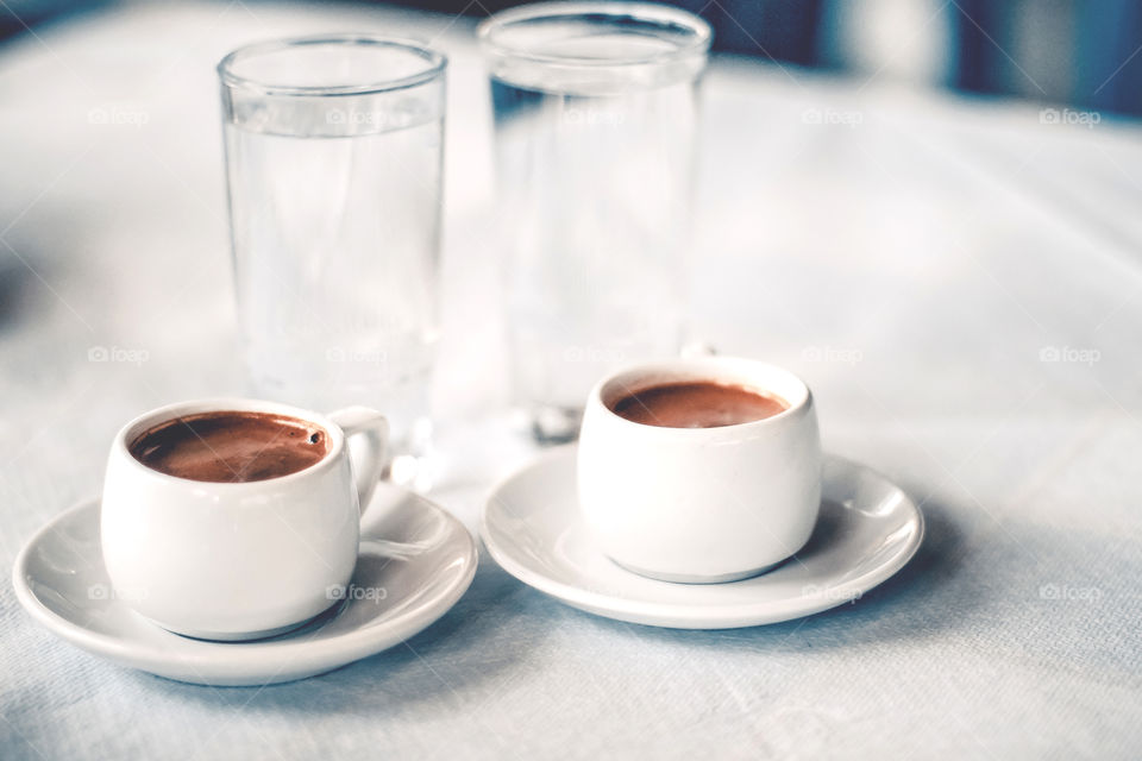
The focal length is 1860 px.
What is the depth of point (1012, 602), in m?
0.512
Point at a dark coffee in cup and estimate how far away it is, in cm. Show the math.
Position in the image: (231, 447)
Opposite edges: (129, 447), (328, 445)
Size in the image = sqrt((328 - 129)^2 + (447 - 445)^2) = 199 px
Physical size: about 5.3 cm
Depth = focal length * physical size / size in the image = 1860 * 5.3 / 199 = 49.5 cm
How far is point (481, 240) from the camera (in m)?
0.780
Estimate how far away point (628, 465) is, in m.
0.505
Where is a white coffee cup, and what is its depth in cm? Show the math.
Position in the image: (238, 529)
Opposite edges: (107, 567), (374, 486)
Size in the image = sqrt((374 - 107)^2 + (567 - 486)^2) = 279 px
Physical size: about 7.0 cm
Depth = focal length * physical size / size in the image = 1860 * 7.0 / 279 = 46.7 cm
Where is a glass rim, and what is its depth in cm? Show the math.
Position in the image: (331, 89)
Opposite edges: (217, 68), (447, 61)
Size in the image = sqrt((447 - 217)^2 + (68 - 61)^2) = 230 px
Physical size: about 7.1 cm
Depth = focal length * physical size / size in the image = 1860 * 7.1 / 230 = 57.4 cm
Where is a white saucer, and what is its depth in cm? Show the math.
Position in the image: (308, 651)
Opposite edges: (30, 611), (469, 583)
Size in the image = sqrt((469 - 30)^2 + (611 - 583)^2) = 440 px
Physical size: about 11.5 cm
Depth = focal length * physical size / size in the image = 1860 * 11.5 / 440 = 48.6 cm
